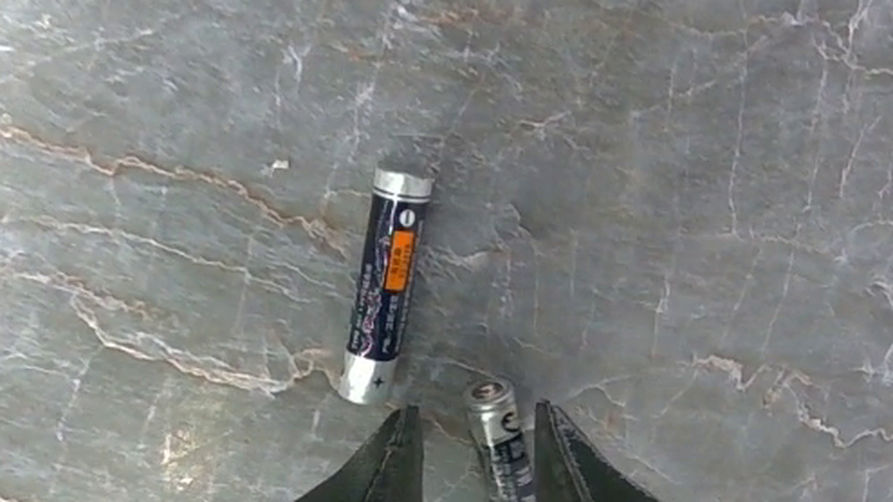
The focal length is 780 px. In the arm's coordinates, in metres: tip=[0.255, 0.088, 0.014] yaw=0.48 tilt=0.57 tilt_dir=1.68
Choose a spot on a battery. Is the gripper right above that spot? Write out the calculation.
Battery: at (491, 392)
Going straight down, the gripper lands at: (477, 420)
Offset right in the picture ≈ 0.004 m
Offset up in the picture ≈ 0.005 m
Picture right, in the arm's axes = (cos(yaw), sin(yaw)) = (cos(0.48), sin(0.48)) = (0.887, 0.462)
Picture up, in the arm's axes = (-sin(yaw), cos(yaw)) = (-0.462, 0.887)
Move = offset right · picture right + offset up · picture up = 0.004 · (0.887, 0.462) + 0.005 · (-0.462, 0.887) = (0.001, 0.006) m
Target = tip + move = (0.255, 0.088) + (0.001, 0.006) = (0.256, 0.094) m
Length of the move = √(0.001² + 0.006²) = 0.006 m
Lined up (within 0.02 m)? 0.006 < 0.02, so yes
